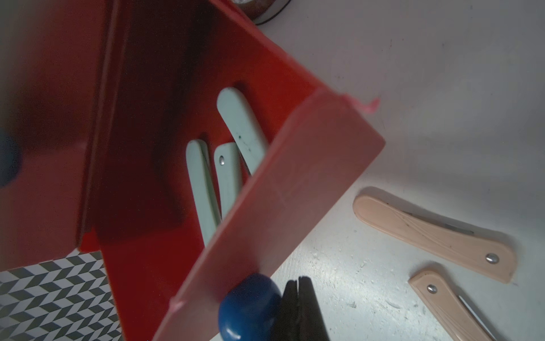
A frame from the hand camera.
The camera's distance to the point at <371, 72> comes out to 16.3cm.
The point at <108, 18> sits 7.3cm from the camera.
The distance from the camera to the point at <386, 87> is 15.6cm.
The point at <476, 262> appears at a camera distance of 12.4cm.
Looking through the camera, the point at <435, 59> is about 13.8cm away.
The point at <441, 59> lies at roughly 13.6cm from the camera.
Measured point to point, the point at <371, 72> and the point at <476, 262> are 14.9cm apart.
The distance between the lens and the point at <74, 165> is 9.9cm.
